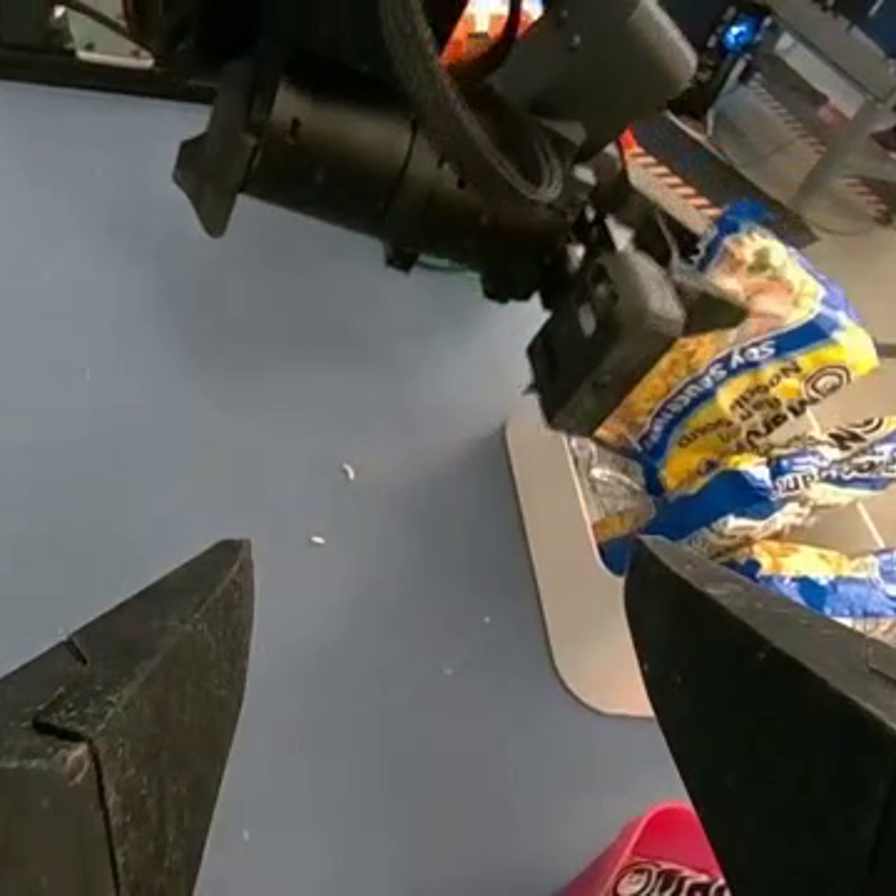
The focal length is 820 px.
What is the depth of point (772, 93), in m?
3.641
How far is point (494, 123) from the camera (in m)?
0.271
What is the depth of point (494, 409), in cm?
46.2
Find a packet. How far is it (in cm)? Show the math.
Location: (740, 377)
Edges: (633, 448), (816, 272)
Size in the image = sqrt((816 - 633)^2 + (448 - 272)^2) = 254 px
Physical size ≈ 9.1 cm
Distance = focal length * physical size / size in the image = 820 * 9.1 / 254 = 29.4 cm
